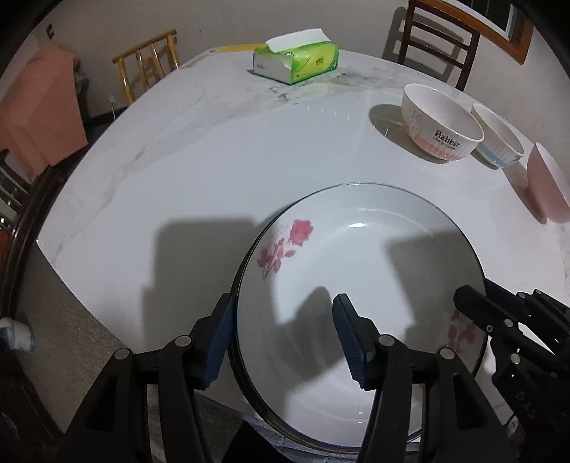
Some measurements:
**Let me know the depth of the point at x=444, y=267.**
13.1 centimetres

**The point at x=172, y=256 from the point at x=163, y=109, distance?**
29.6 centimetres

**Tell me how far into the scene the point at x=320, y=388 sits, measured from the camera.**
11.2 centimetres

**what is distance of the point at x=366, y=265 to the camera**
14.7 centimetres

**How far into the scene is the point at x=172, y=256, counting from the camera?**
17.5 centimetres

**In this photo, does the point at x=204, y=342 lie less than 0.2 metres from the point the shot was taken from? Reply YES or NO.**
YES

